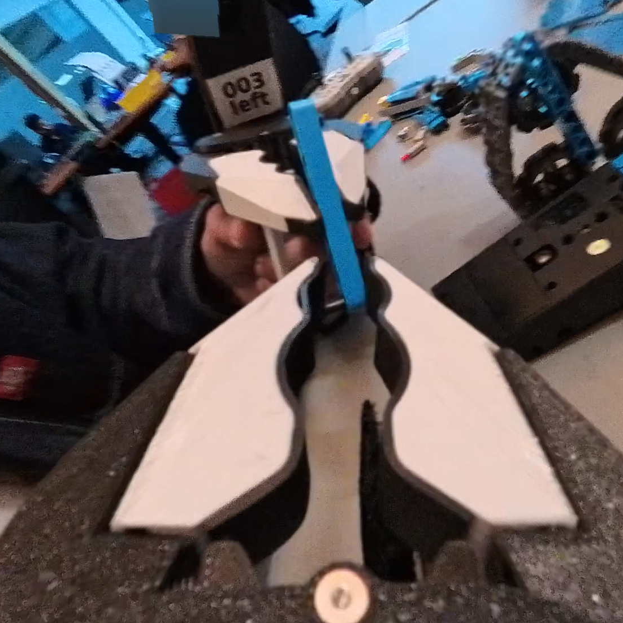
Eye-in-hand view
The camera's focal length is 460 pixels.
The camera is separated from the spot at column 131, row 275 by 0.388 meters.
Comparing the spot at column 423, row 174 and the spot at column 474, row 285, the smaller distance from the camera belongs to the spot at column 474, row 285.
A straight line from the spot at column 474, row 285 to the spot at column 593, row 613 would be 0.189 meters long.
From where the picture was taken, the spot at column 263, row 143 is about 0.236 meters away.
From the lens, the spot at column 593, row 613 is about 0.051 meters away.
The spot at column 233, row 355 is at a depth of 0.095 meters.
